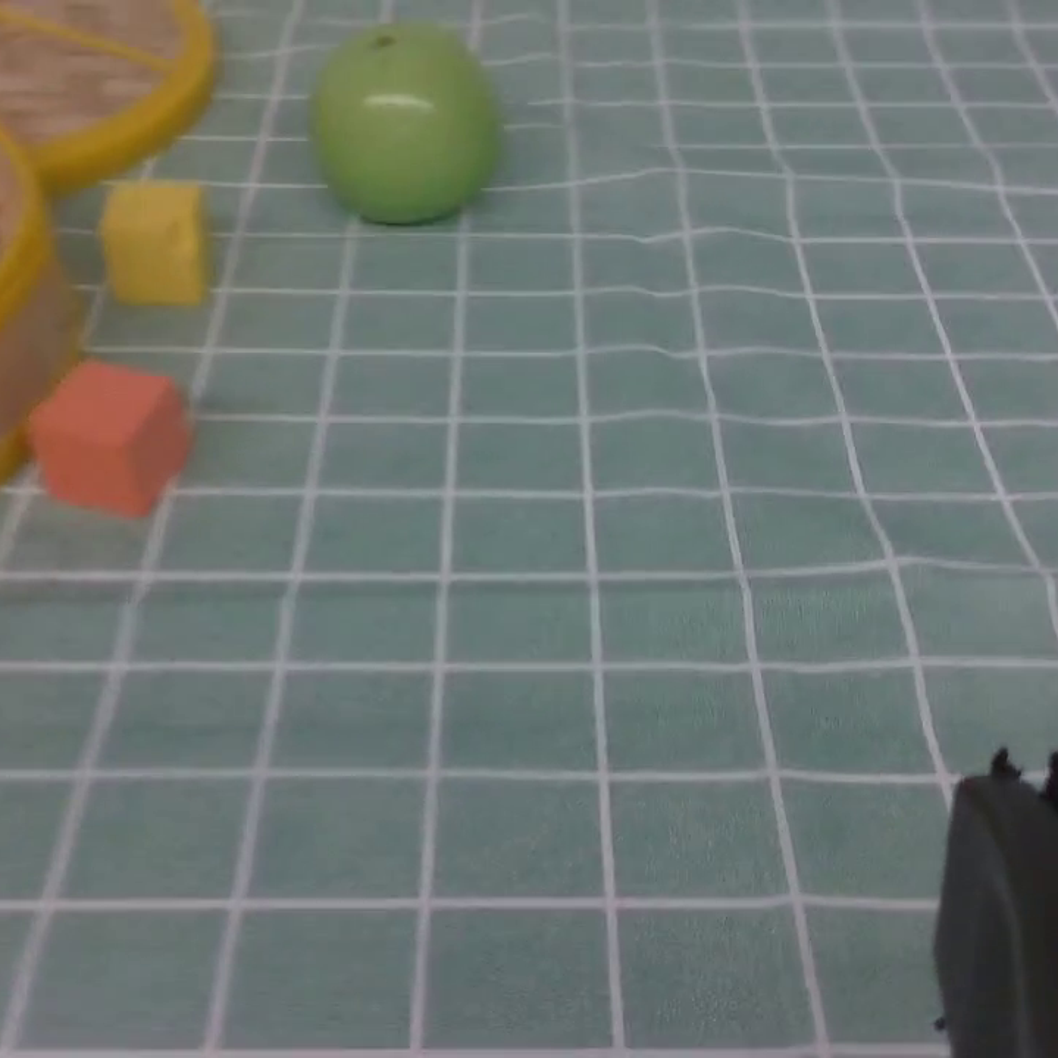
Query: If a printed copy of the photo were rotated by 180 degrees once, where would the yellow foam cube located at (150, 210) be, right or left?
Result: right
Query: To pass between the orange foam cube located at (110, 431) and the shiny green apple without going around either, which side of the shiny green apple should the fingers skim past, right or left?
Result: left
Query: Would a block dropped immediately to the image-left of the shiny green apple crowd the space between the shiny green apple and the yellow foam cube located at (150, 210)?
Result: yes
